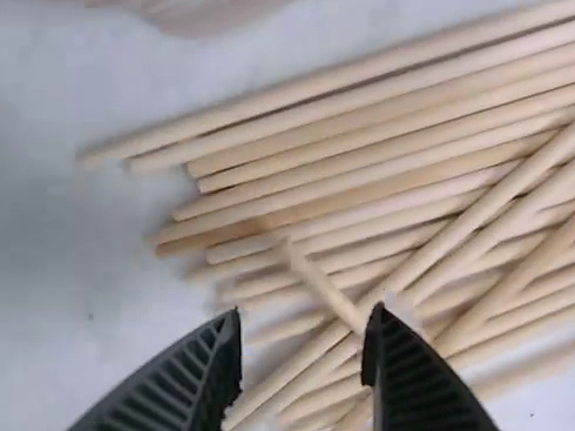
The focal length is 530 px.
The real-world distance between pixel (465, 210) and the chopsticks at (390, 175) is approximately 3 centimetres.
As the crow flies, pixel (129, 250) to pixel (133, 121) is 4 centimetres.
The depth of the chopsticks at (390, 175) is 17 centimetres.
The estimated depth of pixel (129, 250) from the camera is 18 centimetres.
